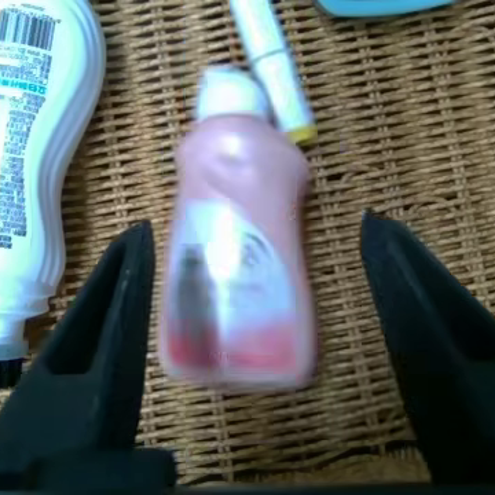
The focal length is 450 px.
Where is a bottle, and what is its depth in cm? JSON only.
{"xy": [237, 321], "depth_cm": 14.5}
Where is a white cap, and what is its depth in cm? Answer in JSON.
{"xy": [231, 95], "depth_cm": 17.2}
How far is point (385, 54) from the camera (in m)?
0.196
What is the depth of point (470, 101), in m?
0.195
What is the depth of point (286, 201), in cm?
15.5
